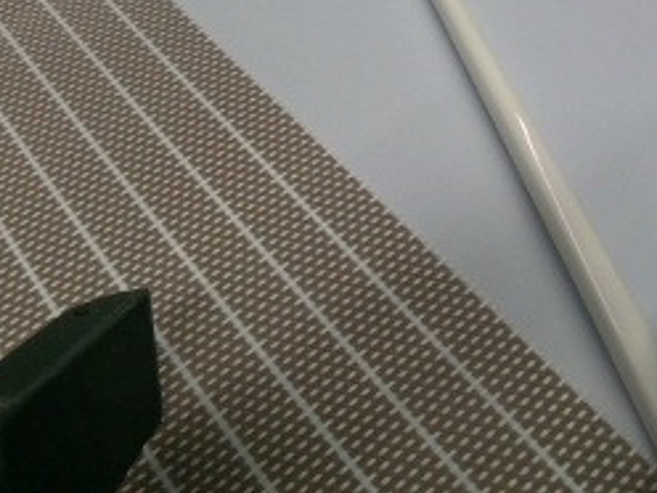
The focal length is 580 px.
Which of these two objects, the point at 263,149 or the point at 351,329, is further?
the point at 263,149

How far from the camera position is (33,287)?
0.391 feet

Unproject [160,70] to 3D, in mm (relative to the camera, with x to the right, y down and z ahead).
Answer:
(-40, -42, 144)

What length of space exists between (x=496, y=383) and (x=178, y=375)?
5.8cm

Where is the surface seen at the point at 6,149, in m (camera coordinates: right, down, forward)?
(-0.073, -0.022, 0.137)

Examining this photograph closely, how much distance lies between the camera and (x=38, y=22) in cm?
15.7

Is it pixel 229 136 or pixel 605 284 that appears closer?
pixel 605 284

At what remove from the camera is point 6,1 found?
0.16 m

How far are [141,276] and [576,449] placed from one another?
87 mm

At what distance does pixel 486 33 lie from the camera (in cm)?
14.0

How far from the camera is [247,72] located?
0.14 m

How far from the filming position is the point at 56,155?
135mm

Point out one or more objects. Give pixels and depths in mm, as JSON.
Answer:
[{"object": "single loose chopstick", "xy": [565, 221], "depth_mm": 114}]

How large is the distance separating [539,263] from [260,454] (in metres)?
0.06

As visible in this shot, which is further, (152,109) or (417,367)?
(152,109)

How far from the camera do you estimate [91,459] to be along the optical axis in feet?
0.24

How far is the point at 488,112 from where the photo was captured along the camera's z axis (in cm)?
12.9

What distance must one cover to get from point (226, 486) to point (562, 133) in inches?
3.90
